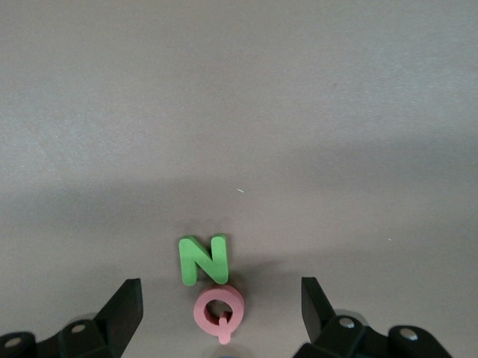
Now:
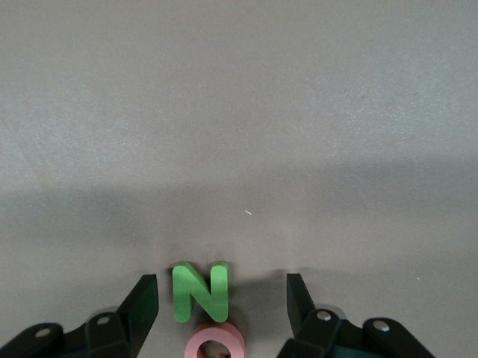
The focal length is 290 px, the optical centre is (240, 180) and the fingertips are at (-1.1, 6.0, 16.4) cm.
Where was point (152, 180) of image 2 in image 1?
[157, 167]
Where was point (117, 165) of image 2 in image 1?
[125, 156]
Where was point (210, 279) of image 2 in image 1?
[211, 249]
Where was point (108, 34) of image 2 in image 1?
[109, 42]
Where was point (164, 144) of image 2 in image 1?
[165, 136]
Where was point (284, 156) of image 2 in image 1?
[269, 141]
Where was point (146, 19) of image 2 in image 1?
[141, 26]
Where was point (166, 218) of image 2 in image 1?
[170, 199]
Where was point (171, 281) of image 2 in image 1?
[178, 252]
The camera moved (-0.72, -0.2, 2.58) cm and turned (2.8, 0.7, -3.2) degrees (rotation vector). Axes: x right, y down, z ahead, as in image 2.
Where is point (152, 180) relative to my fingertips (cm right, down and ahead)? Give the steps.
Same point in image 1: (157, 167)
Lens distortion: small
Corrected for the turn = (157, 167) rotated by (-2.8, -0.7, 3.2) degrees = (154, 176)
Disparity in y = 176 - 180 = -4 px, too small to triangulate
Estimated depth ≈ 16.0 cm
Right of the camera = (x - centre x) × depth / focal length = (152 - 240) × 16.0 / 290 = -4.9 cm
Down from the camera = (y - centre y) × depth / focal length = (180 - 180) × 16.0 / 290 = 0.0 cm
Offset = (right, down, depth) - fingertips = (-4.9, 0.0, 16.0) - (-1.1, 6.0, 16.4) = (-3.8, -6.0, -0.4) cm
Between the fingers? no
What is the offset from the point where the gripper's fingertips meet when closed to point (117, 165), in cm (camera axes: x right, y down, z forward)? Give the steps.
Same point in image 1: (125, 156)
Lens distortion: small
Corrected for the turn = (125, 156) rotated by (-2.8, -0.7, 3.2) degrees = (122, 164)
Disparity in x = 122 - 117 = 5 px, too small to triangulate
Estimated depth ≈ 16.0 cm
Right of the camera = (x - centre x) × depth / focal length = (117 - 240) × 16.0 / 290 = -6.8 cm
Down from the camera = (y - centre y) × depth / focal length = (165 - 180) × 16.0 / 290 = -0.8 cm
Offset = (right, down, depth) - fingertips = (-6.8, -0.8, 16.0) - (-1.1, 6.0, 16.4) = (-5.7, -6.8, -0.4) cm
Between the fingers? no
